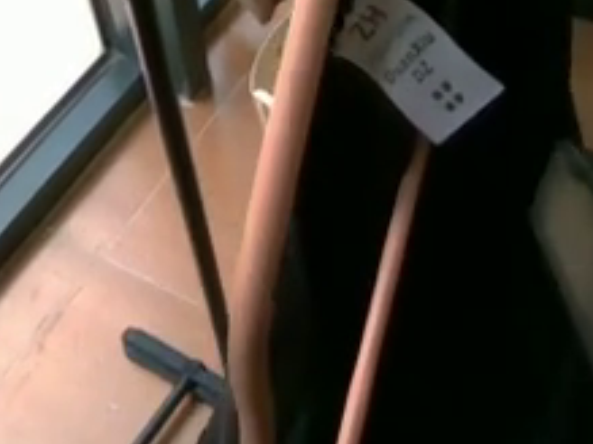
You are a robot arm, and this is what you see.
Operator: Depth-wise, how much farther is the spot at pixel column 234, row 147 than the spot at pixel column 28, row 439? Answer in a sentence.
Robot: With the spot at pixel column 28, row 439 set to zero depth, the spot at pixel column 234, row 147 sits at 1.0 ft.
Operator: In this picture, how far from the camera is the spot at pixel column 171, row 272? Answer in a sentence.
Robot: The z-distance from the camera to the spot at pixel column 171, row 272 is 4.4 ft.
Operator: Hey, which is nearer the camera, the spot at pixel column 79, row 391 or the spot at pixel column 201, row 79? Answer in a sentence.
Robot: Looking at the spot at pixel column 79, row 391 and the spot at pixel column 201, row 79, what sits nearer the lens is the spot at pixel column 79, row 391.
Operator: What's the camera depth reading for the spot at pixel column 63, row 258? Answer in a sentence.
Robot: In camera coordinates, the spot at pixel column 63, row 258 has a depth of 4.5 ft.
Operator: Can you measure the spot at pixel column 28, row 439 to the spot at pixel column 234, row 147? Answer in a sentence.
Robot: The actual distance between the spot at pixel column 28, row 439 and the spot at pixel column 234, row 147 is close to 1.9 ft.
